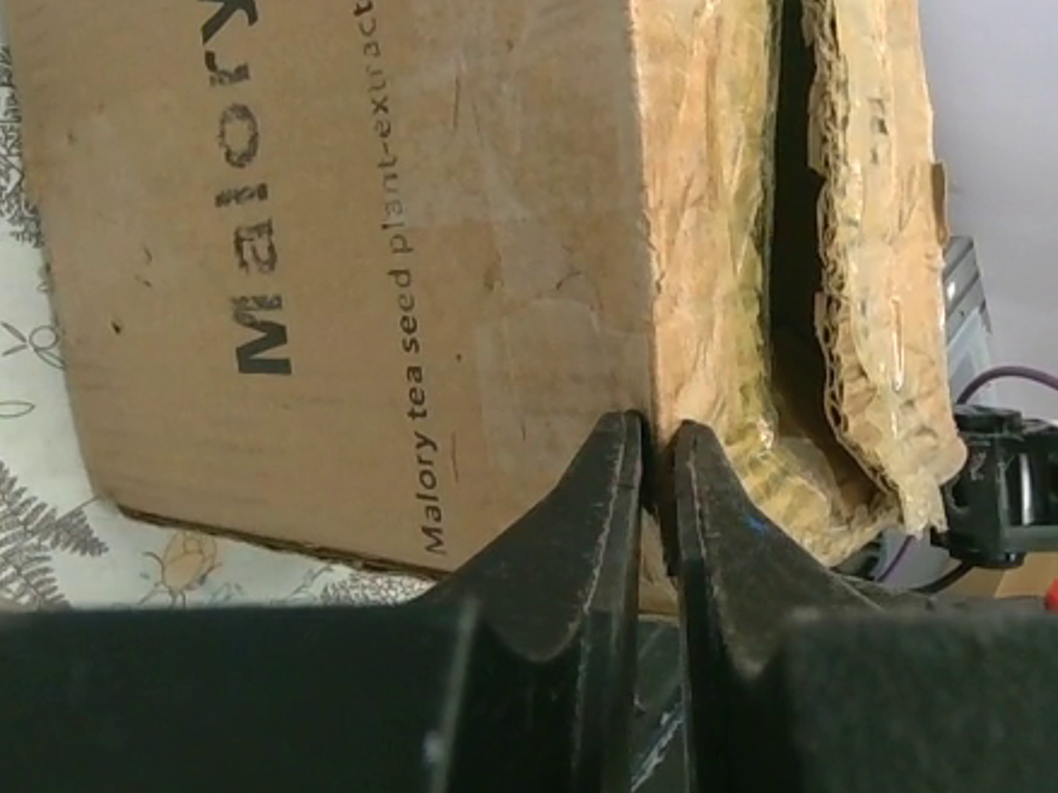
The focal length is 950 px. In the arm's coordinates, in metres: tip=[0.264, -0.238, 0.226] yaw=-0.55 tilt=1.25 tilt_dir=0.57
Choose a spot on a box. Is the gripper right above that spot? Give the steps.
Box: pixel (475, 97)
Going straight down, the gripper lands at: (397, 440)
Gap right in the picture ≈ -0.022 m, after correcting for the viewing angle (in raw pixels, the point is right of the landing spot)
Gap up in the picture ≈ 0.053 m
Picture right, in the arm's axes = (cos(yaw), sin(yaw)) = (cos(-0.55), sin(-0.55)) = (0.853, -0.523)
Picture up, in the arm's axes = (-sin(yaw), cos(yaw)) = (0.523, 0.853)
Move = gap right × picture right + gap up × picture up = -0.022 × (0.853, -0.523) + 0.053 × (0.523, 0.853) = (0.009, 0.057) m
New position = tip + move = (0.264, -0.238) + (0.009, 0.057) = (0.273, -0.181) m
Length of the move = √(0.009² + 0.057²) = 0.058 m
Lined up (within 0.02 m)? 0.058 ≥ 0.02, so no
